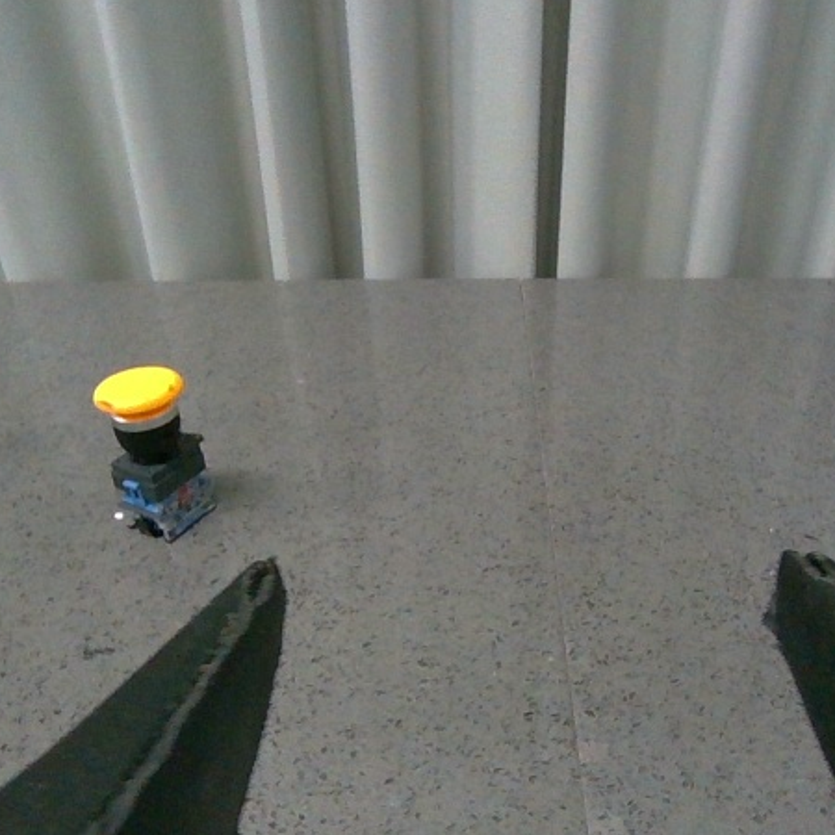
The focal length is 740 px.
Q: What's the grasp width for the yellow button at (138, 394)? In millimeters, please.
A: ~38 mm.
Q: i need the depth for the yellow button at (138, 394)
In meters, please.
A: ~0.321 m.
